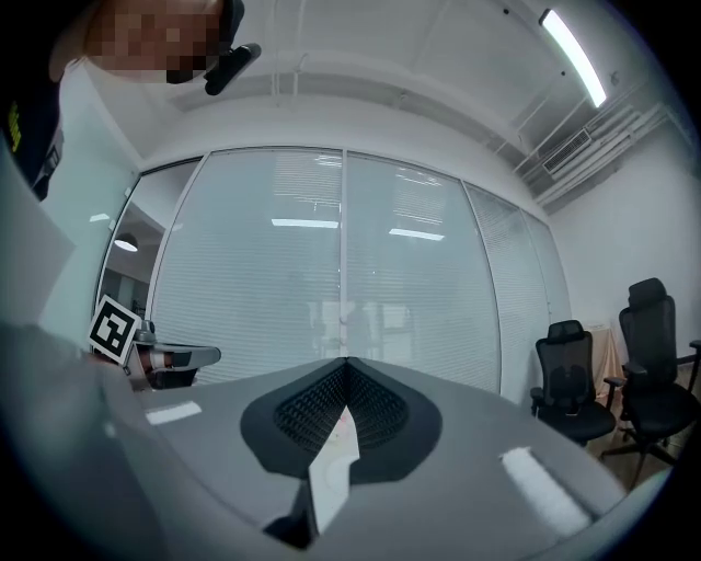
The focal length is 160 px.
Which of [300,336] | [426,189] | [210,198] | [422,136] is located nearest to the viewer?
[300,336]

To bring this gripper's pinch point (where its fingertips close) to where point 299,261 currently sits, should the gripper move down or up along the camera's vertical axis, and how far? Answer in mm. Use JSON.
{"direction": "up", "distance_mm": 136}

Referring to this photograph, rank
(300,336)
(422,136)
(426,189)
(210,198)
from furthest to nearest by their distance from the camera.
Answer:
(422,136)
(426,189)
(210,198)
(300,336)

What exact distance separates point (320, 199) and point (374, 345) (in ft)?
2.780

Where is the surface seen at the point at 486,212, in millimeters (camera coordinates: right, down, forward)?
(1223, -591, 1173)

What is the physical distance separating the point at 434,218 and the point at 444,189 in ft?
1.256

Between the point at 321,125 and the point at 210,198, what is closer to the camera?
the point at 210,198

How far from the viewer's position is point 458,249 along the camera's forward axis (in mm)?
985

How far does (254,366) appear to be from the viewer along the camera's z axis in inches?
25.06

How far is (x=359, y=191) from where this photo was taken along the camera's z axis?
97.6 cm

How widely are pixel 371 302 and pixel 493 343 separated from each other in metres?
0.899

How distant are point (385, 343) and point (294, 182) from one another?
1.058 meters

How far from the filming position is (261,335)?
2.230 feet

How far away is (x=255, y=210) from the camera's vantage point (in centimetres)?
82.4

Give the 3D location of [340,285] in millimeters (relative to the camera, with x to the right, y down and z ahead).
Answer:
(-49, 36, 798)

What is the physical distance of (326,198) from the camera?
92.0cm

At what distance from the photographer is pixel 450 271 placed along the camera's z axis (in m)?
0.927

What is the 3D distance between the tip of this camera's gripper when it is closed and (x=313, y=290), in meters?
0.690

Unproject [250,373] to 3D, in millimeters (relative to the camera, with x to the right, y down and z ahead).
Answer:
(-453, 432, 624)

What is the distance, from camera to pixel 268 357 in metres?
0.661

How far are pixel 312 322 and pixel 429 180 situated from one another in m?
1.336

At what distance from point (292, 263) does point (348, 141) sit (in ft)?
3.563

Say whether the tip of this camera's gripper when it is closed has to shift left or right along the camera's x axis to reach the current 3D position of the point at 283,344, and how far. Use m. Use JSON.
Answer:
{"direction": "left", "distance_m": 0.296}

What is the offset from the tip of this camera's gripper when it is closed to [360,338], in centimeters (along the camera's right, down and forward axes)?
(5.7, 22.8, 64.0)

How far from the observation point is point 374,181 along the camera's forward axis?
1.022 m

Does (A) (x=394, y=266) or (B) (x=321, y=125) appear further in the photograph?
(B) (x=321, y=125)

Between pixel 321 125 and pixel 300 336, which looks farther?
pixel 321 125
